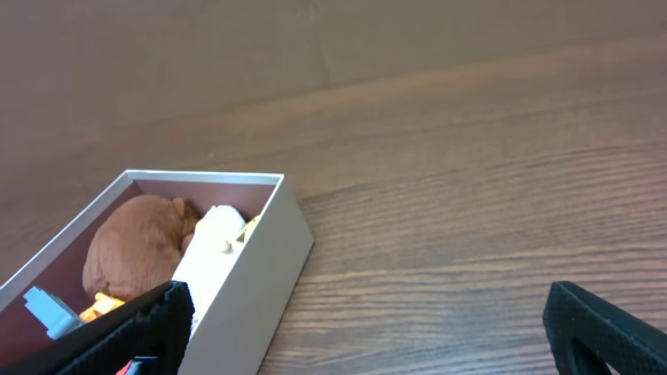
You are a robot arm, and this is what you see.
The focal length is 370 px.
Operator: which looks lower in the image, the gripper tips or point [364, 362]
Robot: Point [364, 362] is lower in the image.
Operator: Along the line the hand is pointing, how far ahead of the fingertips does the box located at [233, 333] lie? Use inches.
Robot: Close to 4.5 in.
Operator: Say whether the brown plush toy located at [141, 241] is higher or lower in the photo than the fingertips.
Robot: The brown plush toy located at [141, 241] is higher in the photo.
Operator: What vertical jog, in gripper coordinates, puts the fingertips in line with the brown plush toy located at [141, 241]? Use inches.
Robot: It's 4.8 in down in the gripper's frame.
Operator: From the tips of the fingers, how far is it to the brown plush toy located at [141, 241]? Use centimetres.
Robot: Roughly 30.0 cm.
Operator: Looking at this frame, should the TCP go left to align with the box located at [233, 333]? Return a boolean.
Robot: true
